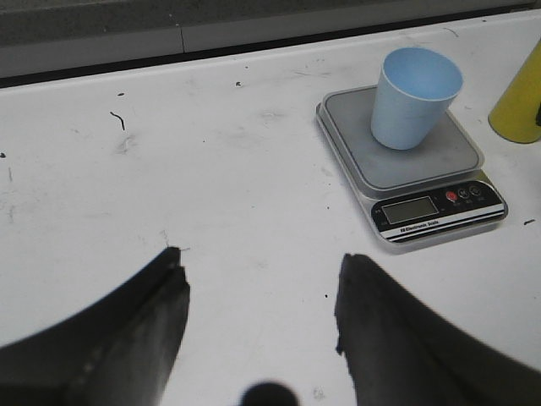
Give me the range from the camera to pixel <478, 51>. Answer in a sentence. The depth is 622mm.
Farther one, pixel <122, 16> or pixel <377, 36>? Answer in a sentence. Pixel <377, 36> is the farther one.
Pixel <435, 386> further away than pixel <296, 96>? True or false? False.
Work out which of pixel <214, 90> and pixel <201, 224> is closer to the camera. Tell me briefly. Pixel <201, 224>, it seems.
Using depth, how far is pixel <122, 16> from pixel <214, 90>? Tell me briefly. roughly 133mm
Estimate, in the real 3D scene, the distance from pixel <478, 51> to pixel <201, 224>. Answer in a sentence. I get 491mm.
